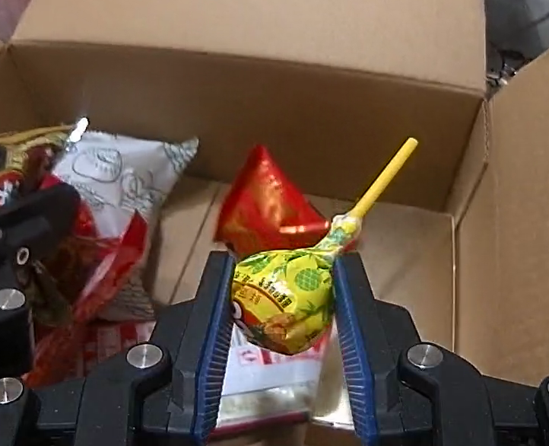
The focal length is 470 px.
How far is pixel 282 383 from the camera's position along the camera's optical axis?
0.180 metres

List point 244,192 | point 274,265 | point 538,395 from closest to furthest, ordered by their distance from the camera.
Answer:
point 538,395 < point 274,265 < point 244,192

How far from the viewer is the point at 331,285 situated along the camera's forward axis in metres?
0.115

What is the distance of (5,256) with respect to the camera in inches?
4.04

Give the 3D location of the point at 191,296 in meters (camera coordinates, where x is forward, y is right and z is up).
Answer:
(0.213, -0.038, -0.034)

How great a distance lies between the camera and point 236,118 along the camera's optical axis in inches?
8.14

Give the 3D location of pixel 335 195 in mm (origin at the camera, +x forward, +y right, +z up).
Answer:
(235, 31, 14)

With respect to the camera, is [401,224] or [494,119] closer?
[494,119]

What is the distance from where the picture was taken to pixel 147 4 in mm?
194

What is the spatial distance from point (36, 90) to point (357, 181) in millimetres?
178

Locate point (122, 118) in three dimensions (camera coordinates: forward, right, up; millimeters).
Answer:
(226, -78, 51)

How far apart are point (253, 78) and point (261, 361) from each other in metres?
0.115

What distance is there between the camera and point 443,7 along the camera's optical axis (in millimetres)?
170

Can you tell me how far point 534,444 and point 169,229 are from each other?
0.197m

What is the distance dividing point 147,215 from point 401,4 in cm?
14.7

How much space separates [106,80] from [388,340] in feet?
0.598

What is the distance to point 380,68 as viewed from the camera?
16.8cm

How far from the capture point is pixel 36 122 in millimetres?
239

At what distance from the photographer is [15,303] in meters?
0.086

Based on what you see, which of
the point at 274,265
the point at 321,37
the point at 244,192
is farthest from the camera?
the point at 244,192

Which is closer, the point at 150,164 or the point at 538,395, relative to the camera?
the point at 538,395

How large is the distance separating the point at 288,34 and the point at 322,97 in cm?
2.9

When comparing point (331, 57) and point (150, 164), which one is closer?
point (331, 57)
